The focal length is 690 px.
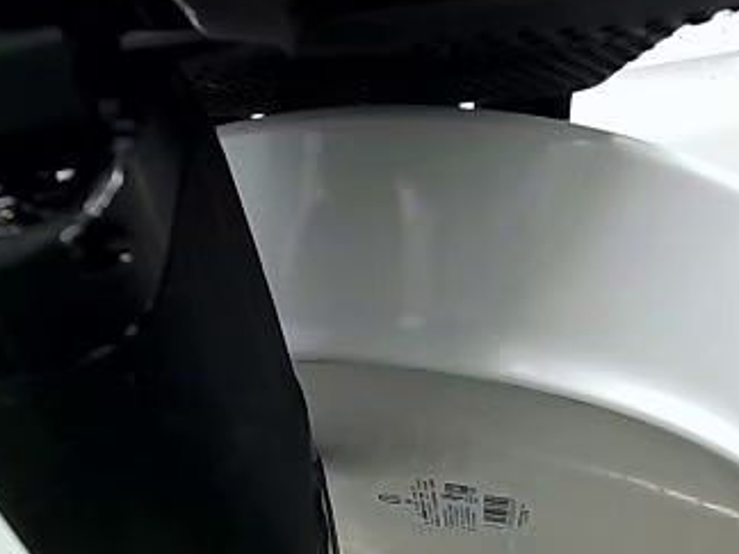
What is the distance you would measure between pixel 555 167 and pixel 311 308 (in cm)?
4.0

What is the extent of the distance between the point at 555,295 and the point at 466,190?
0.065ft

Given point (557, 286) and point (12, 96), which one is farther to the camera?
point (557, 286)

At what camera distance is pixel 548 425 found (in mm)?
112

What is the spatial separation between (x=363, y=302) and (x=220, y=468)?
0.139 feet

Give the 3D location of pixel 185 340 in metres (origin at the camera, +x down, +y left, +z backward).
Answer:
(0.005, 0.015, -0.057)

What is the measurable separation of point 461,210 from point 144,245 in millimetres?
57

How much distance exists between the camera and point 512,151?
0.10 m

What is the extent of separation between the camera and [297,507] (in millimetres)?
76

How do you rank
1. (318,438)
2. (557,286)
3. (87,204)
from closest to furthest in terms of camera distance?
1. (87,204)
2. (557,286)
3. (318,438)

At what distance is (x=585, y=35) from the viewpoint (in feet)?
0.21

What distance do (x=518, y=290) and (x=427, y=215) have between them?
0.02 metres

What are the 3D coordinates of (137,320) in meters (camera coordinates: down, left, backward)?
(0.003, 0.018, -0.053)

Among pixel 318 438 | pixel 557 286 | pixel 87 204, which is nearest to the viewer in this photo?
pixel 87 204

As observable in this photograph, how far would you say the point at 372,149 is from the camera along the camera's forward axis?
101 mm

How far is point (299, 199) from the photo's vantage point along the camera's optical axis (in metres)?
0.10

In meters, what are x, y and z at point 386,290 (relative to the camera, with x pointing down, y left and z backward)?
(0.002, -0.003, -0.101)

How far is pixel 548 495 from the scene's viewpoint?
0.16 meters

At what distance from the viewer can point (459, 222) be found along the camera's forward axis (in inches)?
3.92

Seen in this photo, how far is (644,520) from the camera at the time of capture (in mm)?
162

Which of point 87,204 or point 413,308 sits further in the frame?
point 413,308

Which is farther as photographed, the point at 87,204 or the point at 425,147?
the point at 425,147

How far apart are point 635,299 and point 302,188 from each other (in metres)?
0.05
